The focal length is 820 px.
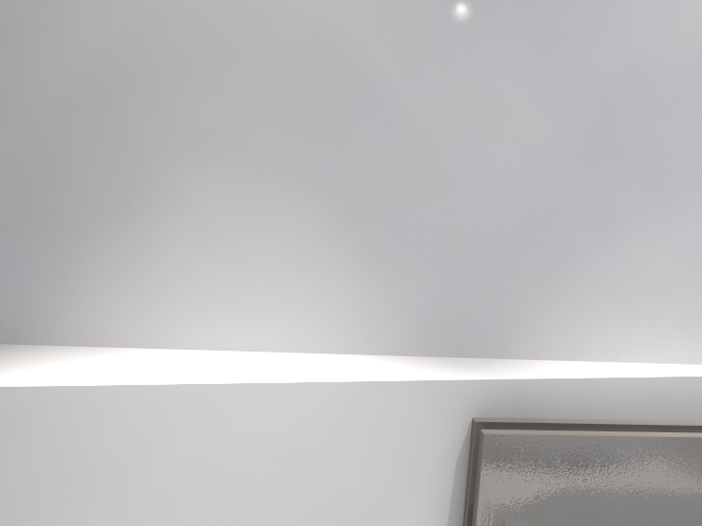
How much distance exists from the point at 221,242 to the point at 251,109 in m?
0.26

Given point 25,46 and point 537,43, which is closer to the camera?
point 25,46

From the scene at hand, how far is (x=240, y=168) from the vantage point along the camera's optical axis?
160 centimetres

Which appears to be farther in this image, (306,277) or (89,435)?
(306,277)

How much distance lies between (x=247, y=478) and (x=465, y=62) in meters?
0.90

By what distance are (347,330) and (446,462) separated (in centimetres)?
33

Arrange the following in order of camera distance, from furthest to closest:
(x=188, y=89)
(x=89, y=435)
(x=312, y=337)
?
(x=312, y=337) > (x=188, y=89) > (x=89, y=435)

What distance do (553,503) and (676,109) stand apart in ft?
2.73

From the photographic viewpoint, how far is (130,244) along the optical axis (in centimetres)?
160

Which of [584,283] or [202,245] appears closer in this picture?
[202,245]

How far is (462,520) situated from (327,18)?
102 cm

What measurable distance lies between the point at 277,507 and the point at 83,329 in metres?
0.51

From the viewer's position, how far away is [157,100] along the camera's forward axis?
155cm

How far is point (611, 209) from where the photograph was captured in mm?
1705

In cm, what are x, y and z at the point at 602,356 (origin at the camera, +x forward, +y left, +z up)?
(177, -54, -20)

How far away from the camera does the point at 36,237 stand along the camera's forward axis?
1578 mm

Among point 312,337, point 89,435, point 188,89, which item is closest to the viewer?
point 89,435

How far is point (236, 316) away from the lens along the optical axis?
166cm

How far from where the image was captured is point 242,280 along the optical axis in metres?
1.64

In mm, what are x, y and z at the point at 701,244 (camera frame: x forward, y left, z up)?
(1744, -749, 40)

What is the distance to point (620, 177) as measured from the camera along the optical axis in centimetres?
169

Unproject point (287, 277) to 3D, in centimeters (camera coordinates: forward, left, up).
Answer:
(165, 13, -3)

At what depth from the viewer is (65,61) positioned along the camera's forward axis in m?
1.52
